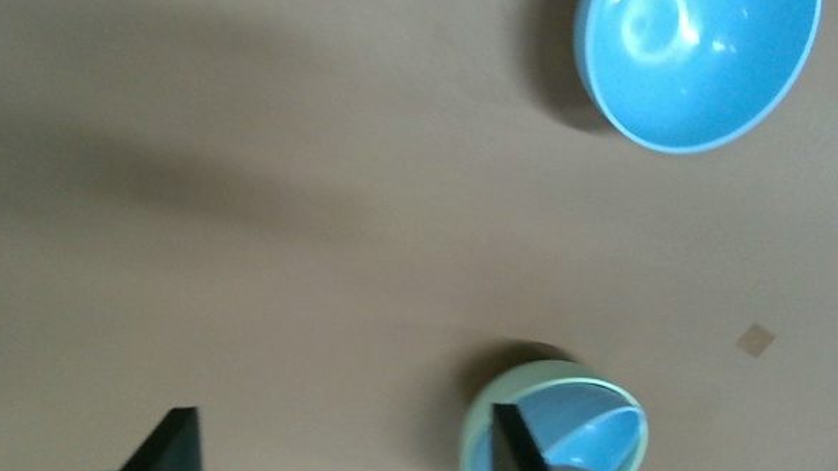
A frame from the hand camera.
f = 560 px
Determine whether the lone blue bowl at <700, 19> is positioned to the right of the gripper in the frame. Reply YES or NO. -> YES
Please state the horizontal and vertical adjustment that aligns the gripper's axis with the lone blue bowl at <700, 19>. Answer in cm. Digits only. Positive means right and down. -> 20.1, -16.2
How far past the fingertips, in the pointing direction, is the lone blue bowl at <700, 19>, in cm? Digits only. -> 18.3
